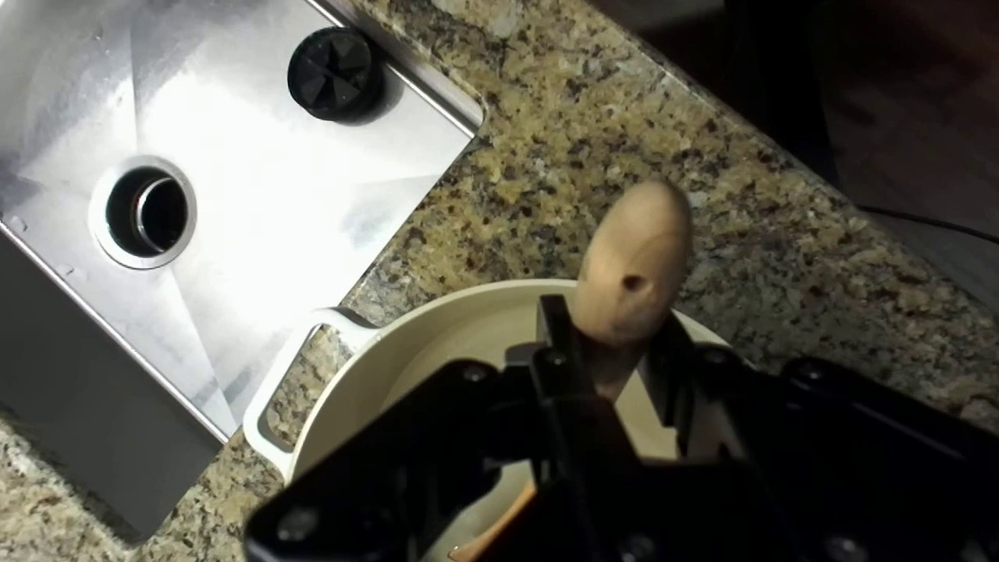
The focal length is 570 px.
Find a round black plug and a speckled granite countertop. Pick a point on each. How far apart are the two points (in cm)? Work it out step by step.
Round black plug: pixel (332, 75), depth: about 51.0 cm
Speckled granite countertop: pixel (538, 155), depth: about 35.5 cm
Offset across the image: about 20.3 cm
Depth offset = 51.0 - 35.5 = 15.5 cm
Total distance = sqrt(offset across the image^2 + depth offset^2) = sqrt(20.3^2 + 15.5^2) = 25.5 cm
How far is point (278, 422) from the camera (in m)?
0.381
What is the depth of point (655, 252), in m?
0.130
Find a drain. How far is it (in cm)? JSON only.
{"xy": [147, 212], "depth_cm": 58.0}
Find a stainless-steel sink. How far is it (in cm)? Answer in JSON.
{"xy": [250, 257], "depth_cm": 55.6}
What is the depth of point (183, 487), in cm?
47.4
